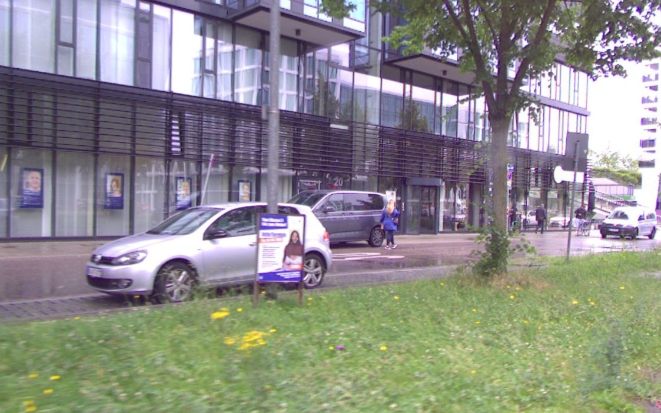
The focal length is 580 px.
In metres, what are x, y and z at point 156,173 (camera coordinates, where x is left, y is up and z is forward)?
(6.22, 1.12, 20.56)

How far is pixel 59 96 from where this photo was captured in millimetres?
17841

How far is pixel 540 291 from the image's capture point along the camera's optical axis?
9842 millimetres

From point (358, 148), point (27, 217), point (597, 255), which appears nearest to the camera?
point (597, 255)

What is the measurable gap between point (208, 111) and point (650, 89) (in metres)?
78.1

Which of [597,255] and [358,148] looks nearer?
[597,255]

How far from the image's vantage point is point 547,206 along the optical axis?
38.9 m

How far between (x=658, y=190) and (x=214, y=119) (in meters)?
76.4

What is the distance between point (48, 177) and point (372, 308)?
14.1 m

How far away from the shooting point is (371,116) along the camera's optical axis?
92.8ft

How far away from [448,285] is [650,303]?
2.81 meters

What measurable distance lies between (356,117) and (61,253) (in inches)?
682

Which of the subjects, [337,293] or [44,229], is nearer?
[337,293]

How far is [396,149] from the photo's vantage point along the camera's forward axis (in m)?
27.9

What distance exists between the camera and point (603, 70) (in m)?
11.9

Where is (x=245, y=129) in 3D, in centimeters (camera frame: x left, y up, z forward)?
(338, 292, 2298)

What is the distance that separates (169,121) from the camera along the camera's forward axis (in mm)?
19863

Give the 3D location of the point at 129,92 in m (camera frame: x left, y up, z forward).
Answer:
(6.71, 3.65, 19.17)

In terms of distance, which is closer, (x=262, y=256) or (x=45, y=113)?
(x=262, y=256)

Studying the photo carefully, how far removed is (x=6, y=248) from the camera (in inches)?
594

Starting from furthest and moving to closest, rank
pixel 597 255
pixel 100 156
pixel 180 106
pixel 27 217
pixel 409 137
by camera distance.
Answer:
pixel 409 137 → pixel 180 106 → pixel 100 156 → pixel 27 217 → pixel 597 255

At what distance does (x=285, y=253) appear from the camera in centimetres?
771

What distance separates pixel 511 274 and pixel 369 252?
7663mm
